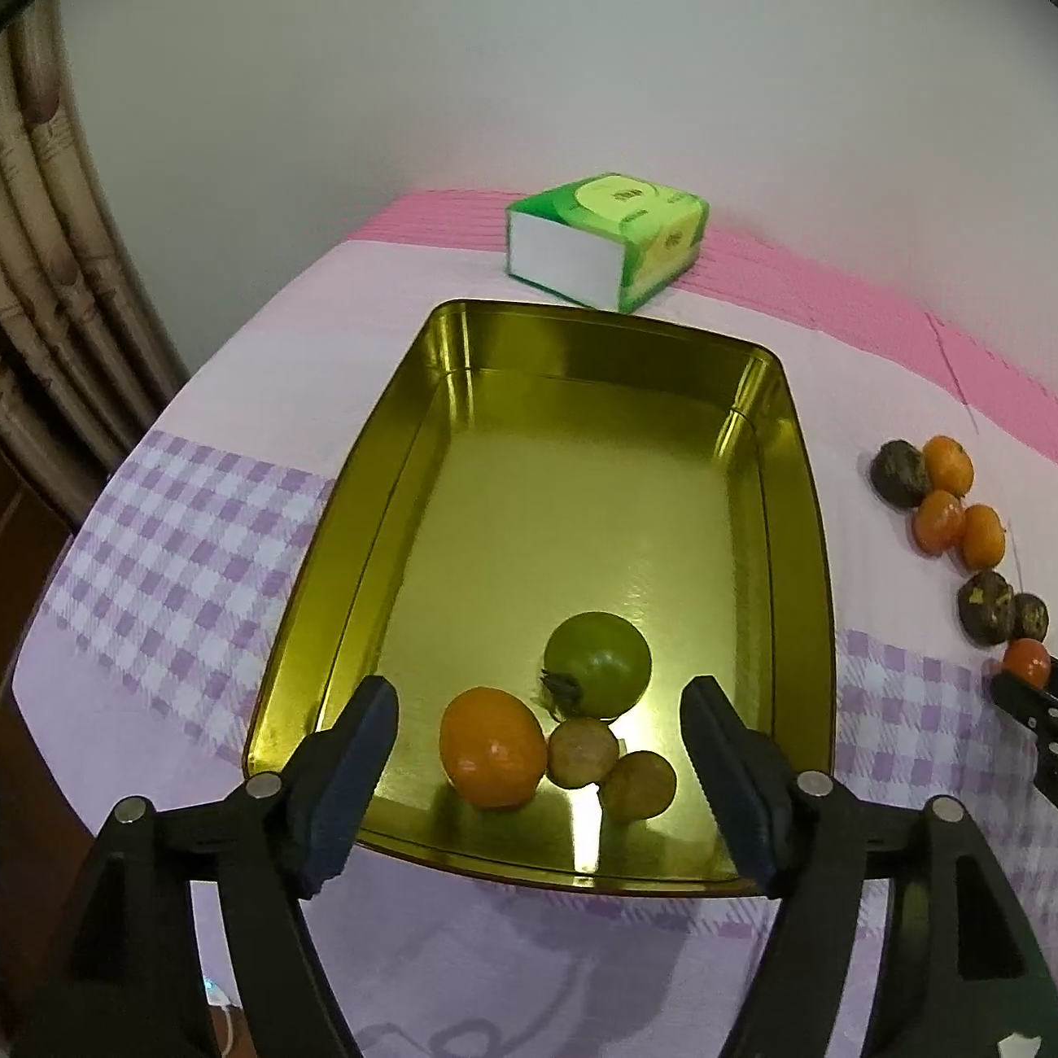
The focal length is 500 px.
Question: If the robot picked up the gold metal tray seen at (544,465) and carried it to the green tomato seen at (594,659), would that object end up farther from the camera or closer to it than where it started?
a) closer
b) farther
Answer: a

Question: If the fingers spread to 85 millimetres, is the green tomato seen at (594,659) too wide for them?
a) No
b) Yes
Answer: a

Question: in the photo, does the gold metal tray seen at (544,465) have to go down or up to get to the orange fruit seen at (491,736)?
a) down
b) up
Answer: a

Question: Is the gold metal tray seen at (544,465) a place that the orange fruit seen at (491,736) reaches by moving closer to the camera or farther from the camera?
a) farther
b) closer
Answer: a

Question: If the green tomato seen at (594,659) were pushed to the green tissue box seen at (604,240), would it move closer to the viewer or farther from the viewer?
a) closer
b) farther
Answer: b

